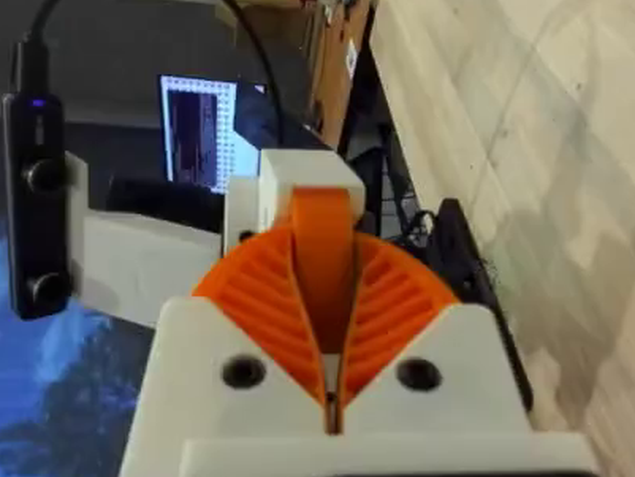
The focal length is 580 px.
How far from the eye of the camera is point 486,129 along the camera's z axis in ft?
1.472

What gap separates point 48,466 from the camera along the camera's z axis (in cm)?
210.4

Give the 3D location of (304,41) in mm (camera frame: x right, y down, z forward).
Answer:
(-49, -755, 2199)

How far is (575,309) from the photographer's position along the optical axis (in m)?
0.329

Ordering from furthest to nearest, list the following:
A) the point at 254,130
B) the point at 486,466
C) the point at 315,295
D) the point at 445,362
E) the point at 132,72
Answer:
1. the point at 132,72
2. the point at 254,130
3. the point at 315,295
4. the point at 445,362
5. the point at 486,466

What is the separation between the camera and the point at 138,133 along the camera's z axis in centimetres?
298.1

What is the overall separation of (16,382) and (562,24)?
2385 millimetres

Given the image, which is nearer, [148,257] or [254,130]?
[148,257]

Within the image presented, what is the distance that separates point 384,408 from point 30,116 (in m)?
0.267

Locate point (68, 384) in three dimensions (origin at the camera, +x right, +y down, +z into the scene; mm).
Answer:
(-964, 564, 2267)

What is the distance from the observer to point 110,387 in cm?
229.2

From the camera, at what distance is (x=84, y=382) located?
228.3 cm

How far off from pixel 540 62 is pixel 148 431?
14.14 inches

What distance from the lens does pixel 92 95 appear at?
293.5 cm

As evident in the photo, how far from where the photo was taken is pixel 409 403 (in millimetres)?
106

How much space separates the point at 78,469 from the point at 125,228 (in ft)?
7.017

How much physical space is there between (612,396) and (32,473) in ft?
7.407

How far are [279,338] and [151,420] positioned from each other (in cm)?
3.3

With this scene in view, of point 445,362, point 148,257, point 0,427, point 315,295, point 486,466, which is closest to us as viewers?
point 486,466

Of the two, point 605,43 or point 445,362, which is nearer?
point 445,362

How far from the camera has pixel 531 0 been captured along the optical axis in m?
0.391

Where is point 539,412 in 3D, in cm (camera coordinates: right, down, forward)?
(13.6, 10.7, 36.0)
